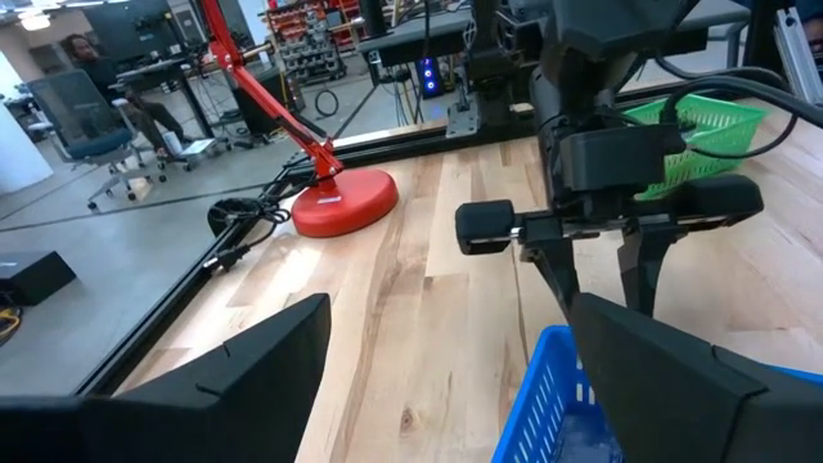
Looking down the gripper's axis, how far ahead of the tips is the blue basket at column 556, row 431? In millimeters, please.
approximately 87 millimeters
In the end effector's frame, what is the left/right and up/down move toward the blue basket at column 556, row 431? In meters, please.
right by 0.07 meters, down by 0.13 meters
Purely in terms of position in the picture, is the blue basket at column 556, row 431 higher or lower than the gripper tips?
lower
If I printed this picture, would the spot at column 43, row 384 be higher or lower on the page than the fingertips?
lower
